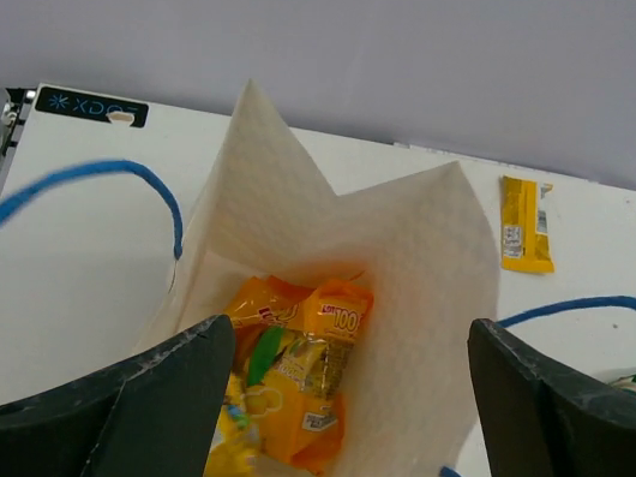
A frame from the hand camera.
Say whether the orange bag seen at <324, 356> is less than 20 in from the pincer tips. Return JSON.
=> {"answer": true}
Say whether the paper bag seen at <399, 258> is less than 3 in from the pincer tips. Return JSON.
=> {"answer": false}
